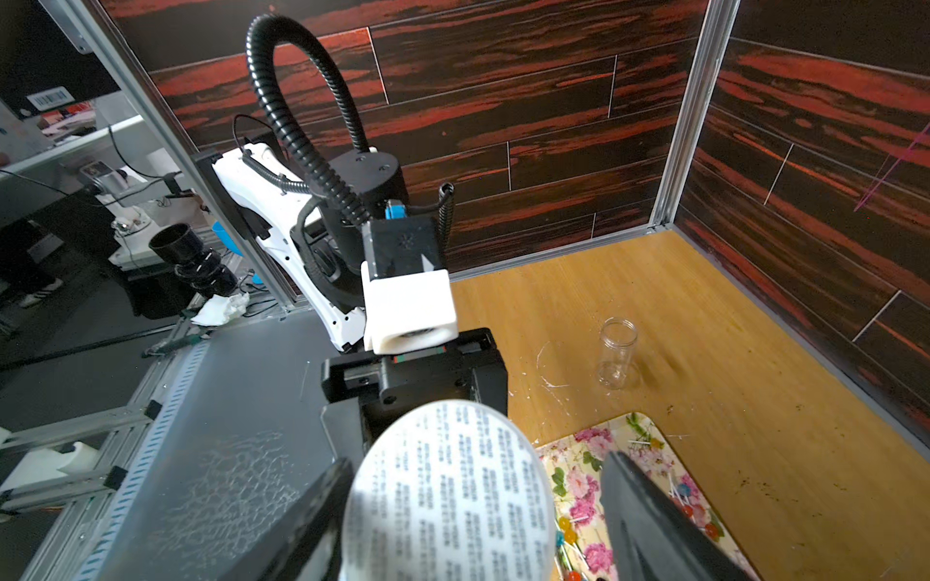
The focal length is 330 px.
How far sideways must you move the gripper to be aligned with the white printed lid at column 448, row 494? left: 0.6 cm
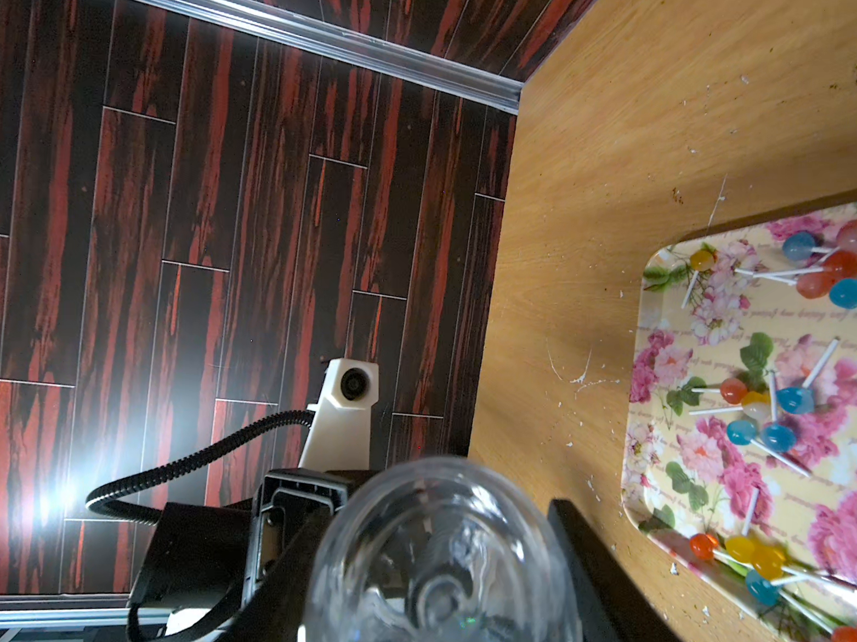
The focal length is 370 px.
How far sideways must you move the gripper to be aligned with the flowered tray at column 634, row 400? right: 16.7 cm
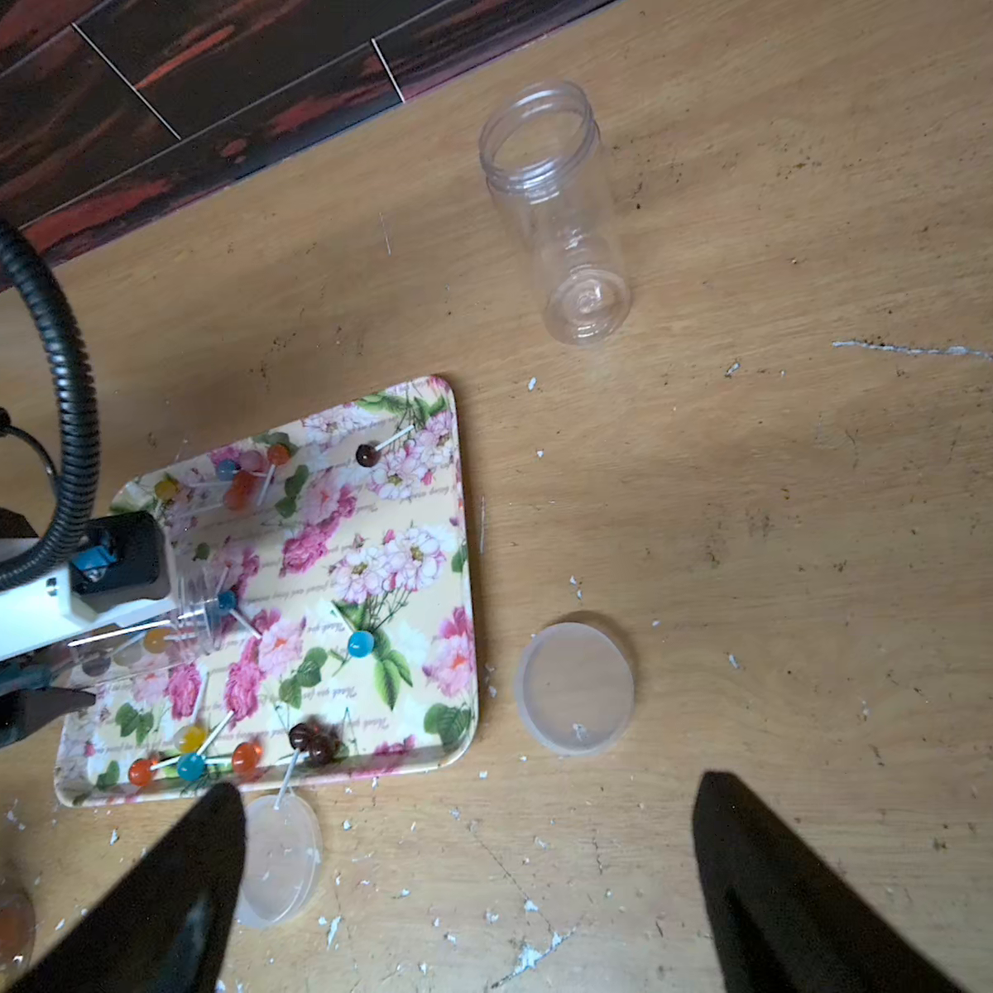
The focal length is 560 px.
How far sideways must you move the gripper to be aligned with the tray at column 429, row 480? left: 2.0 cm
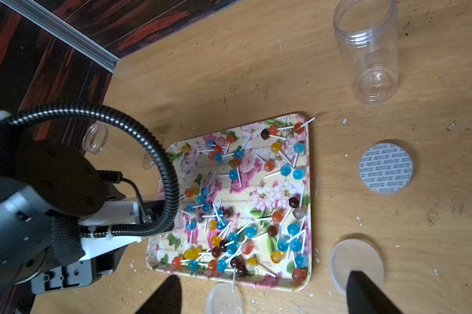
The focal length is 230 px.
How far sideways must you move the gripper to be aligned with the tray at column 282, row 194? right: 2.9 cm
